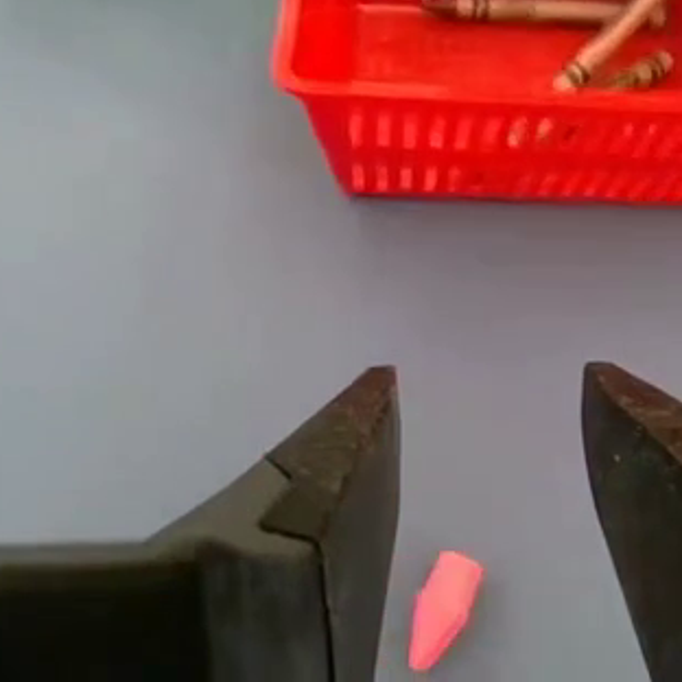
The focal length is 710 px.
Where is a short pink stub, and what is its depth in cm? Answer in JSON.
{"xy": [444, 610], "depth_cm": 15.5}
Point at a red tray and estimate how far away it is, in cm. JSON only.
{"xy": [571, 29], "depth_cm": 26.5}
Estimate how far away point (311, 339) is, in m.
0.198
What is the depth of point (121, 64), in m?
0.248
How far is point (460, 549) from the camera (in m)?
0.171
